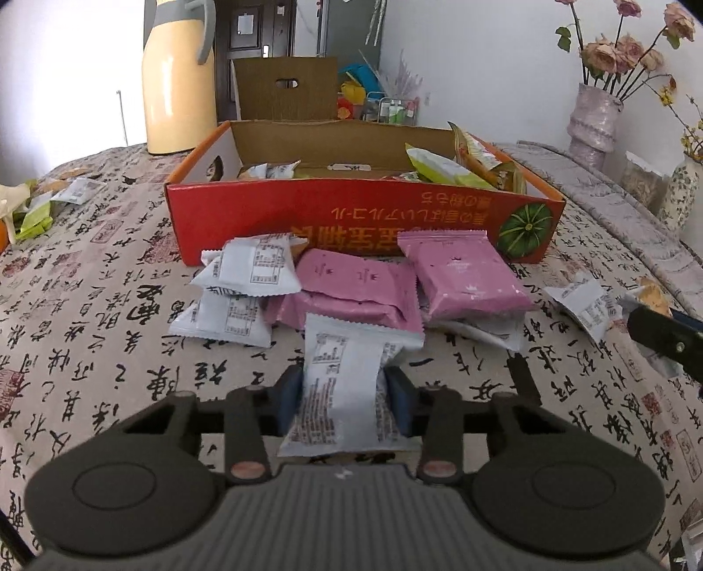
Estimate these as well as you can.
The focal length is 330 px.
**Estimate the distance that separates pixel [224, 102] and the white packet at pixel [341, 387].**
about 425.2 cm

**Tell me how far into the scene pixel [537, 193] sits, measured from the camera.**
about 27.1 cm

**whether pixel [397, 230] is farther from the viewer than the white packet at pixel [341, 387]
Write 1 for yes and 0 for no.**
1

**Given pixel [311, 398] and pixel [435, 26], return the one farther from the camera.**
pixel [435, 26]

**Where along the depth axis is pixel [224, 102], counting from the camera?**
about 332.4 cm

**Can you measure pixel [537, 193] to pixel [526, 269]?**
about 7.8 cm

